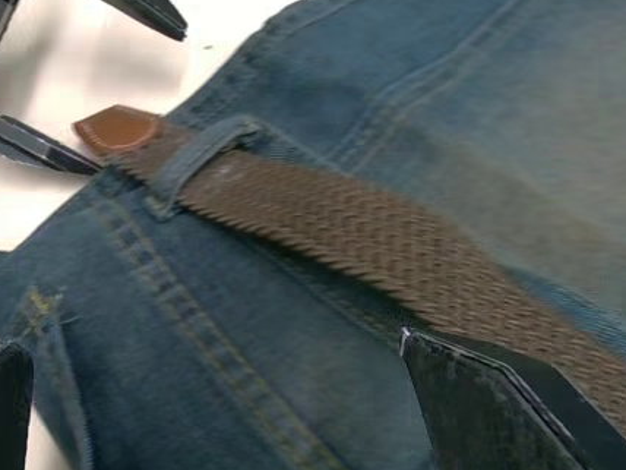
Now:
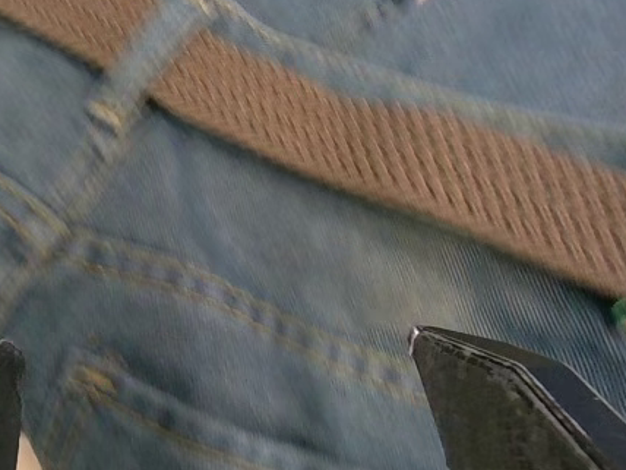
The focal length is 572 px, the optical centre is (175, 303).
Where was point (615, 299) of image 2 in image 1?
out of view
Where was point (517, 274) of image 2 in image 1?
out of view
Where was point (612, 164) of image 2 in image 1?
out of view
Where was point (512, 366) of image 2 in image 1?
on the gripper
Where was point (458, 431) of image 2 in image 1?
on the gripper
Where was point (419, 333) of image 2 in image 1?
on the gripper
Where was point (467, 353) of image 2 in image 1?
on the gripper
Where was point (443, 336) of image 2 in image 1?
on the gripper
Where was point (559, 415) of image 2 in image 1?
on the gripper
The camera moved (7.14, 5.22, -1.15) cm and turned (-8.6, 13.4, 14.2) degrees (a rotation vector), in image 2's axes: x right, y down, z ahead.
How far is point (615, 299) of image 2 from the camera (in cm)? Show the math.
In image 1: out of view, so can't triangulate
Estimated depth ≈ 12.6 cm
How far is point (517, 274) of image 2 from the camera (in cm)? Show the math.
In image 1: out of view, so can't triangulate
Estimated depth ≈ 13.3 cm
